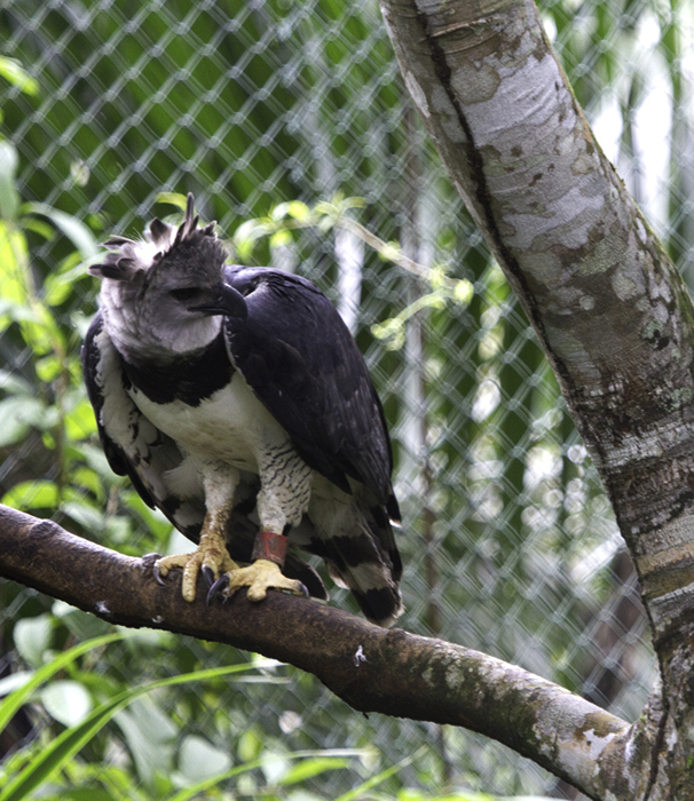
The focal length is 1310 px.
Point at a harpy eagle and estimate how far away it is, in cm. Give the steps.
Pixel: (244, 418)
Opposite edges: (124, 239), (381, 624)
Apparent span = √((381 - 124)² + (624 - 239)²) = 463 px
Real span ≈ 70.0 cm
Depth = focal length × real span / apparent span = 1310 × 70.0 / 463 = 198.1 cm
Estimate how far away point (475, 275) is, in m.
2.776
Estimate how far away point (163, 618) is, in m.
1.764
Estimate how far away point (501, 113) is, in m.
1.286
